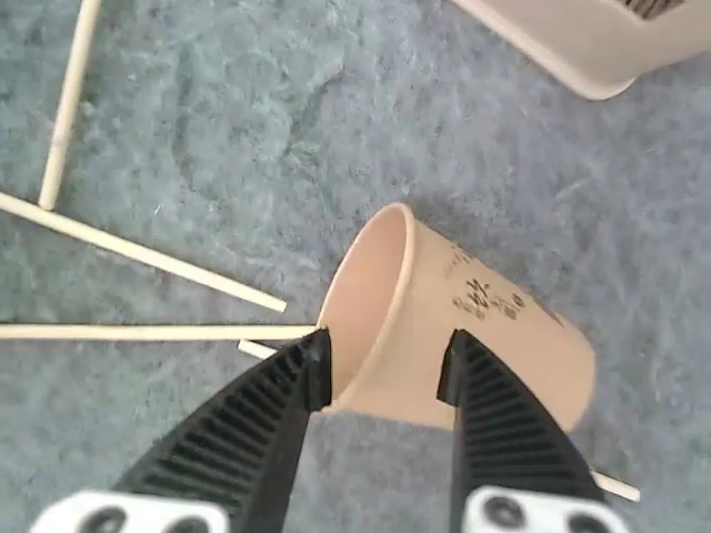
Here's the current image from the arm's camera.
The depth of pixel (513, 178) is 217 mm.
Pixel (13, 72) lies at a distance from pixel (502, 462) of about 221 mm.
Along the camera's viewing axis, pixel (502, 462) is 86 mm out.
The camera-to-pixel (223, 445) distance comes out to 90 mm.
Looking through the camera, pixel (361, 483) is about 224 mm away.
